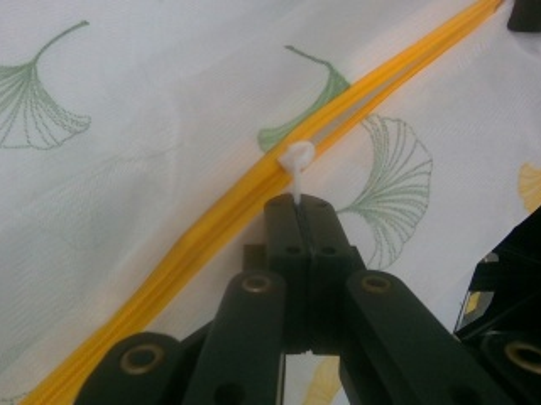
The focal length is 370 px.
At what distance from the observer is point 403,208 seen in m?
0.16

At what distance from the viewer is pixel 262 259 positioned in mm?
93

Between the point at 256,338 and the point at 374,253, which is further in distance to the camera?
the point at 374,253

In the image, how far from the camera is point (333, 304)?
80 millimetres

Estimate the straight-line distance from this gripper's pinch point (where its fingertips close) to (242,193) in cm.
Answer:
2.9

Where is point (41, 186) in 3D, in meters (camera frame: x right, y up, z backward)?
(-0.066, 0.005, -0.103)

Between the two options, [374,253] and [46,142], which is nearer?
[46,142]

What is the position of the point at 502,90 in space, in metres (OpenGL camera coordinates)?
(0.109, 0.053, -0.175)

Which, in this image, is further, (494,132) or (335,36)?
(494,132)

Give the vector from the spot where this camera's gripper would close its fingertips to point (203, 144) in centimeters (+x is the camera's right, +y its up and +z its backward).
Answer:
(-3.1, 2.8, -1.9)

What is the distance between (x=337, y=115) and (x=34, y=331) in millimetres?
124

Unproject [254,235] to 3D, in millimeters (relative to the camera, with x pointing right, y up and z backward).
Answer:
(-6, -12, -135)

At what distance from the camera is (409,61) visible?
0.16 m

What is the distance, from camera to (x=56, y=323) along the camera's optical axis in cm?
10.1

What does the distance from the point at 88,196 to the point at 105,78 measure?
0.05 metres

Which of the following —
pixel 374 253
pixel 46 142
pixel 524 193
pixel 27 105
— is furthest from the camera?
pixel 524 193

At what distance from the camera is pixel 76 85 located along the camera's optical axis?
0.412ft

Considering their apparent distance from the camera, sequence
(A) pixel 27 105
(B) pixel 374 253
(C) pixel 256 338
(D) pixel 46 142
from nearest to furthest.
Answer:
(C) pixel 256 338 → (D) pixel 46 142 → (A) pixel 27 105 → (B) pixel 374 253

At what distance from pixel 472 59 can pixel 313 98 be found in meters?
0.09

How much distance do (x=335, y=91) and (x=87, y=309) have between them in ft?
0.38

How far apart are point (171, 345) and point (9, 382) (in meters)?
0.07

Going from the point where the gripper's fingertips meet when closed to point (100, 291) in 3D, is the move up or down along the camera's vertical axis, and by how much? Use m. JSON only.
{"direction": "down", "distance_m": 0.021}

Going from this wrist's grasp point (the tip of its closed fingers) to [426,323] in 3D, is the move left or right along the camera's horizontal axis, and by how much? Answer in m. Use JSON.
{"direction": "right", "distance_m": 0.019}

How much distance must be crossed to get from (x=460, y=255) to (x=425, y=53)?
0.10m

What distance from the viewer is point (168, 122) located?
13.0cm

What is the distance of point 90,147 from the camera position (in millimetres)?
116

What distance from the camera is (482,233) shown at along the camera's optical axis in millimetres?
179
